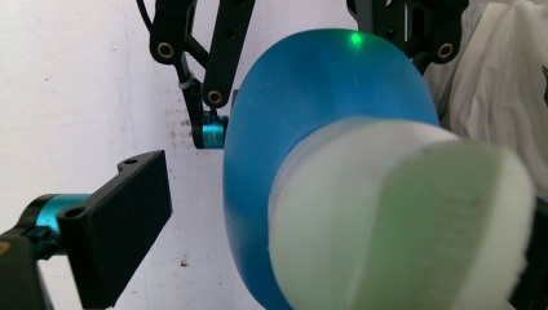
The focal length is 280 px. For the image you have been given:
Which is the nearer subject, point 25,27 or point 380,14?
point 380,14

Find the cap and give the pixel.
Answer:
(400, 213)

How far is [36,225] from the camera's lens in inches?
2.74

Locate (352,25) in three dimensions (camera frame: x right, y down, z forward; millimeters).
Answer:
(82, -136, 292)

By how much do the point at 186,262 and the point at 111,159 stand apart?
0.130 metres

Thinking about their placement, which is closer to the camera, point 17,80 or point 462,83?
point 17,80

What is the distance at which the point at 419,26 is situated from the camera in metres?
0.104

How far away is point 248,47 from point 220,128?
19.2 centimetres

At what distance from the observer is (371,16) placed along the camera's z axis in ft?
0.315

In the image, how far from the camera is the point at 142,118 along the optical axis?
281 millimetres

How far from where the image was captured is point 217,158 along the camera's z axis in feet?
0.945

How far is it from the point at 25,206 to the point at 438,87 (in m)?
0.550

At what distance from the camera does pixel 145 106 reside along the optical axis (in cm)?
28.1

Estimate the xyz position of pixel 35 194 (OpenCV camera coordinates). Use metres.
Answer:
(-0.238, 0.039, 0.277)

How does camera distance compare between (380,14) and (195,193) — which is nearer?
(380,14)

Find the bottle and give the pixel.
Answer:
(310, 116)

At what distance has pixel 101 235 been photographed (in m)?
0.065

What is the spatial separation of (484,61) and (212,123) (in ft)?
1.437

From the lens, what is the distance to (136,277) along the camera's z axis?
0.287 m
